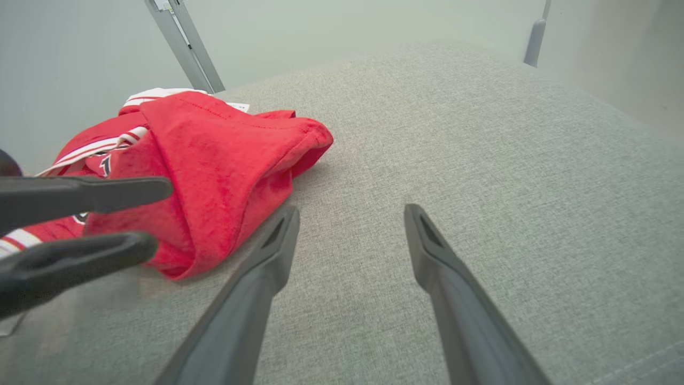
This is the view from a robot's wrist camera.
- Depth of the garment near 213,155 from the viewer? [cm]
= 17.7
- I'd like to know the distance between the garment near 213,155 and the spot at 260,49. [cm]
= 62.2
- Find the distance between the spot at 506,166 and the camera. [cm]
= 19.9
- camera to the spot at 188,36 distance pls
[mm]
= 625
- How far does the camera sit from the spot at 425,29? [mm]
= 726
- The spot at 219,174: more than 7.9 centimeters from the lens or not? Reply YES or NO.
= YES.
